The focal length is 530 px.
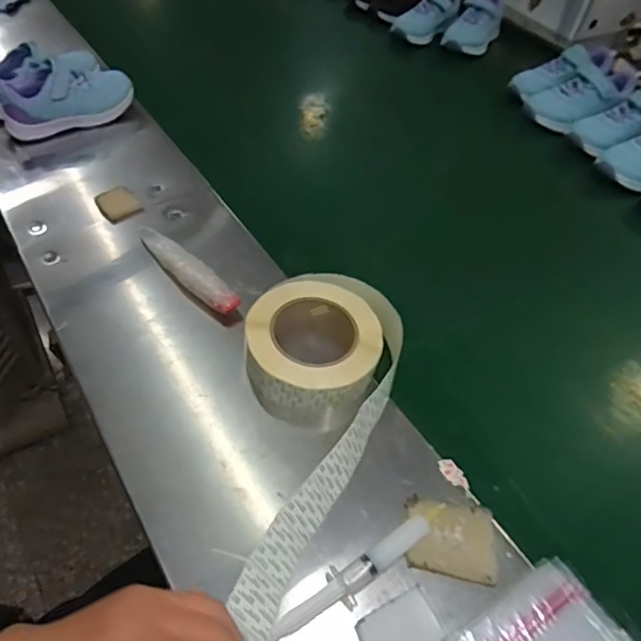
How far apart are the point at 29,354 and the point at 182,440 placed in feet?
3.029

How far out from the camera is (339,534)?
1.346 feet

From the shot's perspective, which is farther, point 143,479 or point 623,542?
point 623,542

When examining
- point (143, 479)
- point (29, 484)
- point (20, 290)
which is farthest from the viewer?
point (20, 290)

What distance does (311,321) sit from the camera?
53.7 cm

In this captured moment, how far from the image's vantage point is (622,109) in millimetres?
804

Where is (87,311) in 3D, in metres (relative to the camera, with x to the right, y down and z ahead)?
(-0.244, -0.009, 0.533)

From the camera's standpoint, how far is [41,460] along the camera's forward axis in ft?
3.803

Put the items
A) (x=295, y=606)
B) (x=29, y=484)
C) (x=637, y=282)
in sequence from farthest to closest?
1. (x=29, y=484)
2. (x=637, y=282)
3. (x=295, y=606)

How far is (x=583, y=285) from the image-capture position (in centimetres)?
78.2

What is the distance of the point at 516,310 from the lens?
0.822 meters

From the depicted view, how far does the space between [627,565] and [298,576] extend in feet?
1.943

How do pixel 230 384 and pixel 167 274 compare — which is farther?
pixel 167 274

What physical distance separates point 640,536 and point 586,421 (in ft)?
0.542

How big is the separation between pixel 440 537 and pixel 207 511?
0.180 m

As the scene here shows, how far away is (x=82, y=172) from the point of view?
29.96 inches

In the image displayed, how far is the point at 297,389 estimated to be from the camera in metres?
0.454

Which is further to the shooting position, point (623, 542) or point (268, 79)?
point (268, 79)

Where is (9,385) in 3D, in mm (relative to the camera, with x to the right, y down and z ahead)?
(-695, 146, 1128)

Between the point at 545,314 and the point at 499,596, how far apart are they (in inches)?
20.13

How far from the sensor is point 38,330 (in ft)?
4.658

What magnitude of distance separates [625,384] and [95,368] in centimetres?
71.0

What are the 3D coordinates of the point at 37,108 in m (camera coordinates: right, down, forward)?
(-0.383, -0.286, 0.684)
